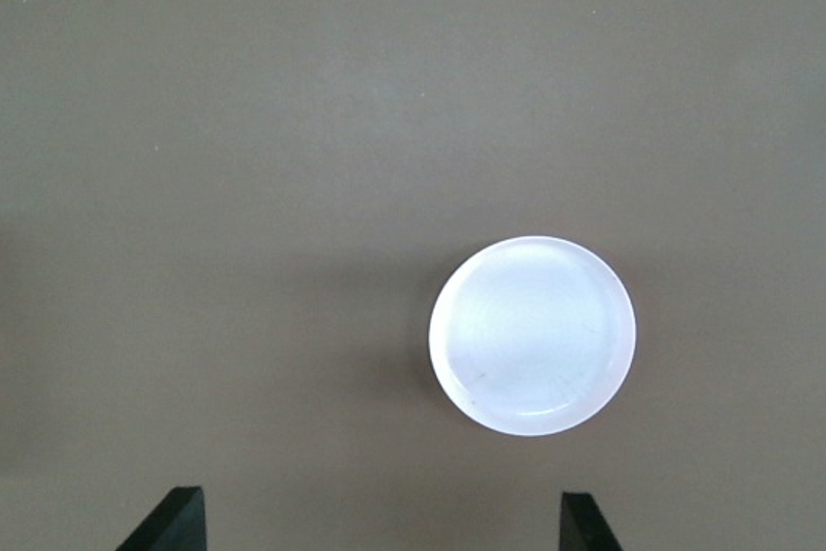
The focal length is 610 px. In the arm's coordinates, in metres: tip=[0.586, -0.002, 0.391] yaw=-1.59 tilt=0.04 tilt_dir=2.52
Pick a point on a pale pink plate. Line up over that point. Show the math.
Pale pink plate: at (532, 332)
Where the gripper would land: (421, 287)
Gap right in the image: about 0.102 m
Gap up in the image: about -0.043 m
Image right, in the arm's axes = (cos(yaw), sin(yaw)) = (cos(-1.59), sin(-1.59)) = (-0.019, -1.000)
Image up, in the arm's axes = (-sin(yaw), cos(yaw)) = (1.000, -0.019)
Move = gap right * image right + gap up * image up = 0.102 * (-0.019, -1.000) + (-0.043) * (1.000, -0.019) = (-0.045, -0.101) m
Goal = tip + move = (0.586, -0.002) + (-0.045, -0.101) = (0.541, -0.103) m
Length of the move = sqrt((-0.045)^2 + (-0.101)^2) = 0.111 m
Already lined up (within 0.02 m)? 0.111 >= 0.02, so no
